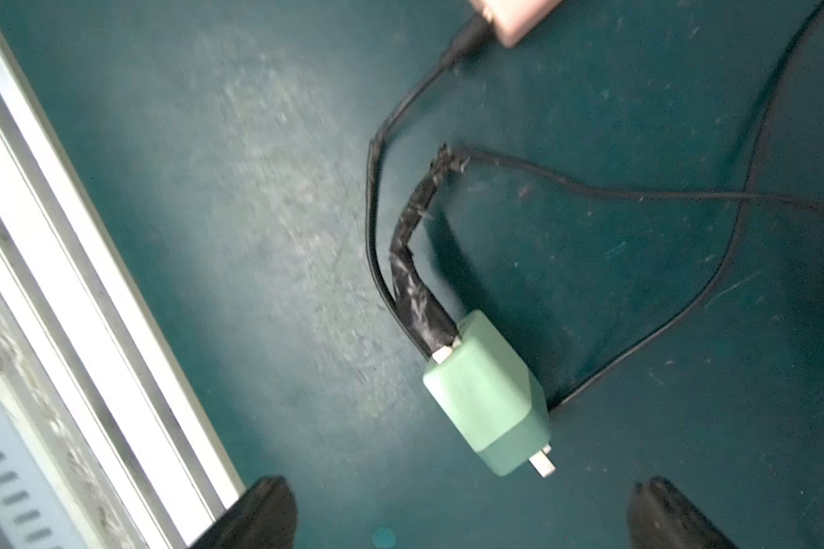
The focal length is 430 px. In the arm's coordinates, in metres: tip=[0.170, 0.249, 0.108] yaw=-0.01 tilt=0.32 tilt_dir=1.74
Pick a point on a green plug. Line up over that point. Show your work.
Green plug: pixel (487, 392)
Spot straight below the gripper: (466, 382)
Gap right in the image ~ 0.008 m
Gap up in the image ~ -0.003 m
Image right, in the arm's axes = (cos(yaw), sin(yaw)) = (cos(-0.01), sin(-0.01)) = (1.000, -0.010)
Image up, in the arm's axes = (-sin(yaw), cos(yaw)) = (0.010, 1.000)
Move = gap right * image right + gap up * image up = 0.008 * (1.000, -0.010) + (-0.003) * (0.010, 1.000) = (0.008, -0.003) m
Target = tip + move = (0.170, 0.249) + (0.008, -0.003) = (0.178, 0.246) m
Length of the move = sqrt(0.008**2 + (-0.003)**2) = 0.009 m
Lined up before the move (within 0.02 m)? 0.009 < 0.02, so yes
